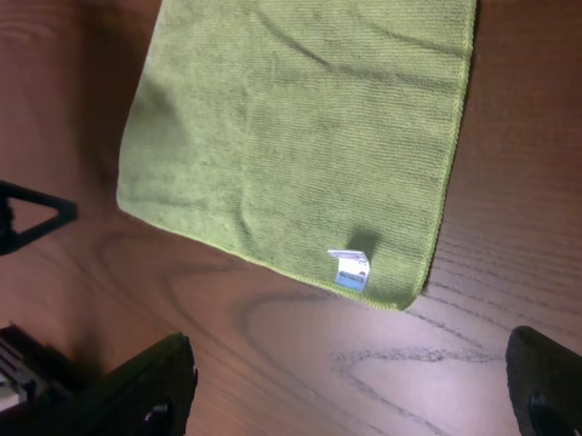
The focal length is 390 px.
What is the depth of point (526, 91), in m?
0.188
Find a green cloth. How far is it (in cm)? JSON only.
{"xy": [292, 127], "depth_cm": 26.0}
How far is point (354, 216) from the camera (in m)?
0.244
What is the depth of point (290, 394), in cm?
29.2
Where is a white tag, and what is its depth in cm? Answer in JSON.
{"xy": [352, 276], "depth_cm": 25.0}
